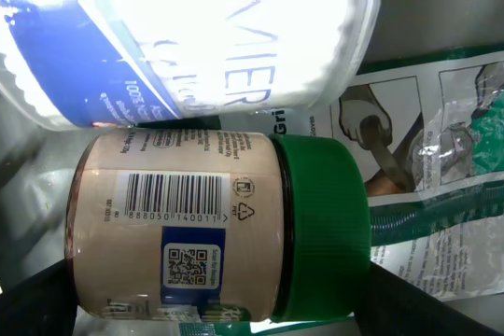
1. In the left-right direction, how far is the printed packet from the fingers? Report lengths in mm. Format: JSON Use signs: + is right.
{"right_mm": 104}
2. What is the two-direction offset between the gripper axis and the white tub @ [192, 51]? Report lengths in mm. Format: JSON Count right and down as positive.
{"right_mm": -4, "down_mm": -66}
3. how far ahead of the gripper tips is the printed packet along its axis
Report lengths in mm. Format: JSON
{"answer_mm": 56}
4. to point at the green lid how must the gripper move in left right and up down
Report lengths in mm. Format: JSON Count right and down as positive.
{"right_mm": 30, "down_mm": -22}
5. How far do I shift left or right to line up with the barcode? Report lengths in mm. Format: JSON Positive means right.
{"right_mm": -9}
